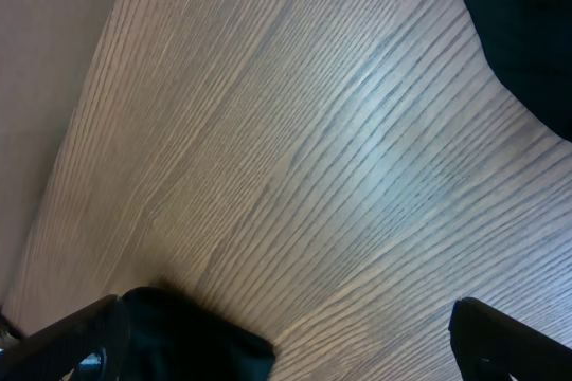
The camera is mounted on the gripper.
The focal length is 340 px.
Question: In the photo, does the dark fabric at column 557, row 41 appear to the left of the hand?
(1) Yes
(2) No
Answer: 2

Question: on the wrist cam picture how far up or down is the dark fabric at column 557, row 41 from where the fingers aim
(1) 6.7 centimeters down
(2) 6.7 centimeters up
Answer: 2

Question: Robot self-check: advance 30 centimeters in gripper direction; still short of the dark fabric at column 557, row 41?
(1) Yes
(2) No
Answer: 2

